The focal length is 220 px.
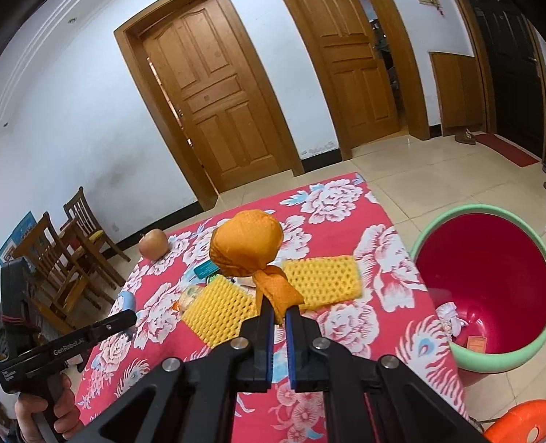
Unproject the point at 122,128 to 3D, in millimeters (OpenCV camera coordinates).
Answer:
(-1329, -863, 1542)

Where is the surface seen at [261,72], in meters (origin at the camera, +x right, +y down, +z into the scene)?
(-0.094, -1.143, 1.435)

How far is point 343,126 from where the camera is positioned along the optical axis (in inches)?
66.88

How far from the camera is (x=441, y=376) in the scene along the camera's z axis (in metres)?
0.108

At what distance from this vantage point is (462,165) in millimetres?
1193

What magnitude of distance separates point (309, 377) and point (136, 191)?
2.297m

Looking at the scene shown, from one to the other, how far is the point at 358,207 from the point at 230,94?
6.001 feet

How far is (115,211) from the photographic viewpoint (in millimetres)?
1970

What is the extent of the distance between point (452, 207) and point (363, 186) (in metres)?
1.003

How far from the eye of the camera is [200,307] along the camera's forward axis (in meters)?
0.234

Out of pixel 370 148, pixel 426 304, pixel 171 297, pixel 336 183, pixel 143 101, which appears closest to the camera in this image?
pixel 426 304

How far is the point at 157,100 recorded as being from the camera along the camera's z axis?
1.525 meters

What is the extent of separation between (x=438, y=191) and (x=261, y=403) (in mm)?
1439

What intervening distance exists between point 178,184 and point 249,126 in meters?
0.821

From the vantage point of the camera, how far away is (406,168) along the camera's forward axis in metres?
1.412

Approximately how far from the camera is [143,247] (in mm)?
425

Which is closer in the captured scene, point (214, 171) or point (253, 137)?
point (253, 137)

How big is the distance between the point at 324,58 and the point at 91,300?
3004 millimetres

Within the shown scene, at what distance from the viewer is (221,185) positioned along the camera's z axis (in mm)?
2212

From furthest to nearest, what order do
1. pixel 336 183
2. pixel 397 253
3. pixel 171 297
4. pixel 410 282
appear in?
pixel 336 183 > pixel 171 297 > pixel 397 253 > pixel 410 282

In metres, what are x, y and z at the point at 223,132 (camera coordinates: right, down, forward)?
(-0.452, -0.830, 1.915)

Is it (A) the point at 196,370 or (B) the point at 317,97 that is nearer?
(A) the point at 196,370

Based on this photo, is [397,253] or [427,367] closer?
[427,367]
